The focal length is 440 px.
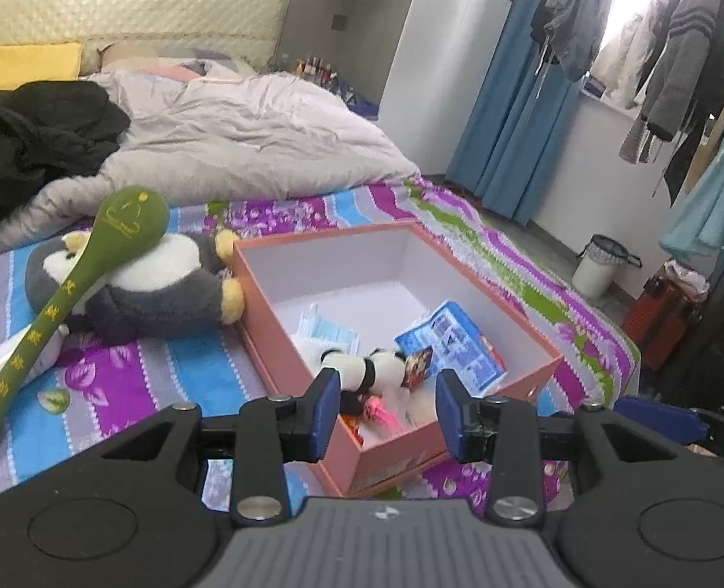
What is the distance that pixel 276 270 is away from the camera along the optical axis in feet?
2.02

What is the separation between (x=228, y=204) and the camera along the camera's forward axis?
0.80 m

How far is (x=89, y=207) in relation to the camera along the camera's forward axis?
0.61 meters

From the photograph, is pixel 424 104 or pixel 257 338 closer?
pixel 257 338

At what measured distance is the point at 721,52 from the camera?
766 millimetres

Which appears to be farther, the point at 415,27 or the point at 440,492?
the point at 415,27

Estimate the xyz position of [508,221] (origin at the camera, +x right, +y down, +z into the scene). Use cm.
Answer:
(88.4, -44.0, 250.3)

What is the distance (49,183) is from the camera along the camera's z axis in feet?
1.94

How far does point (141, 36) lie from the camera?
1.47 metres

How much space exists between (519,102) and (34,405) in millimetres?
2502

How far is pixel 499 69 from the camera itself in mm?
2196

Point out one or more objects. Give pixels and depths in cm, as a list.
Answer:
- small panda plush [357,370]: 50.6 cm
- grey penguin plush [157,290]: 48.6 cm
- red case [663,313]: 144.7 cm
- grey duvet [249,147]: 88.9 cm
- blue packet [451,342]: 57.5 cm
- long green plush spoon [54,309]: 41.2 cm

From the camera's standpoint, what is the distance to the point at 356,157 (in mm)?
1081

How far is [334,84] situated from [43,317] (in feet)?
6.32

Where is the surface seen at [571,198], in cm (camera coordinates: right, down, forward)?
(120.7, -54.6, 226.4)

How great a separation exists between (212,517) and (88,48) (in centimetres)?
202.3

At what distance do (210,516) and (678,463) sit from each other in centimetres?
8.0

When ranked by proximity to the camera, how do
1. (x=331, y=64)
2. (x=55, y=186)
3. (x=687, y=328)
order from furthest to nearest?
(x=331, y=64)
(x=687, y=328)
(x=55, y=186)
